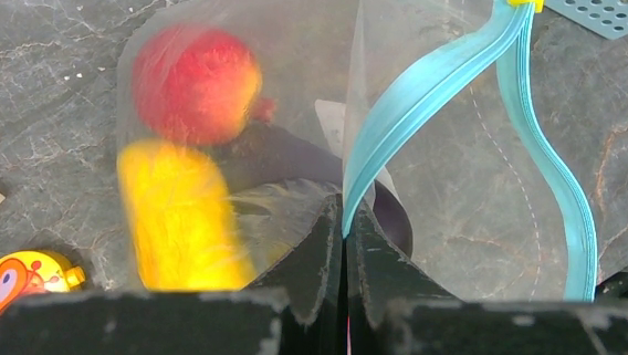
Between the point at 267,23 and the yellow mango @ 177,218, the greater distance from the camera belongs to the point at 267,23.
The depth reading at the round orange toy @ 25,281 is twenty-six centimetres.
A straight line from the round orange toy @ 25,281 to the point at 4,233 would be four centimetres long.
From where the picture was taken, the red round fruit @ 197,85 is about thirty centimetres away.
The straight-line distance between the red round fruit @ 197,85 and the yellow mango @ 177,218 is eight centimetres.
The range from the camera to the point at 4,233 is twenty-nine centimetres.
